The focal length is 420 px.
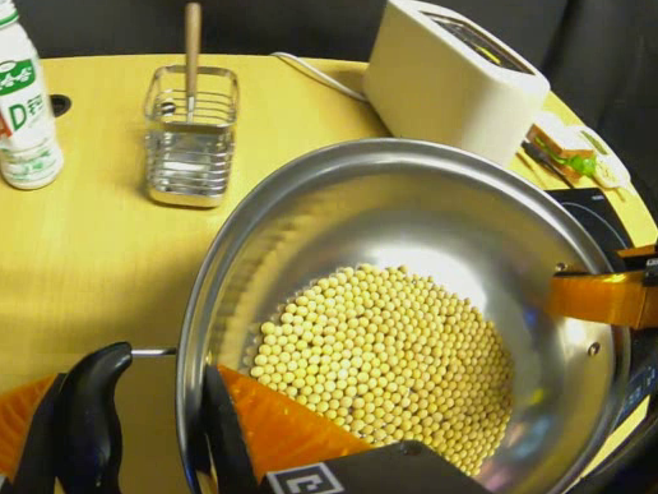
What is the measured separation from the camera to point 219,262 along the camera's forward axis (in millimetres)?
152

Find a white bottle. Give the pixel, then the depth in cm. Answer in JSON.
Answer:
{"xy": [10, 96], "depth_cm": 21.7}

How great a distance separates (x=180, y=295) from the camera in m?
0.294

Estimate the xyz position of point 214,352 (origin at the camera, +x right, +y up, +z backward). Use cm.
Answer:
(-4.5, -5.2, -16.9)

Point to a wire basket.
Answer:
(191,135)

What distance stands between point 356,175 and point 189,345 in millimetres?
137

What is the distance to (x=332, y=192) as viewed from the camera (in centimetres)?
22.0

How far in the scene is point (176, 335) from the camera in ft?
0.900

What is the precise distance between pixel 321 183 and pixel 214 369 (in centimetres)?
11.6

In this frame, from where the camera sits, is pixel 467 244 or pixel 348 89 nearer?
pixel 467 244

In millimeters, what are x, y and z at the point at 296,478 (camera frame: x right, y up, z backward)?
(0, -56, -77)

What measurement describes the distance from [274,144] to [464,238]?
25.7cm

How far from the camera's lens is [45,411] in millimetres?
92

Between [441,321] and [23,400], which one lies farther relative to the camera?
[441,321]

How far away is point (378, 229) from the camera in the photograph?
260 millimetres

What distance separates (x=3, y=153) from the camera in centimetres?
25.5

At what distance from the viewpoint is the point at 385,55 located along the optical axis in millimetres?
490

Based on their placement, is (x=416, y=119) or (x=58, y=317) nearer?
(x=58, y=317)

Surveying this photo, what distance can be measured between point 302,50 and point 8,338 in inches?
27.79
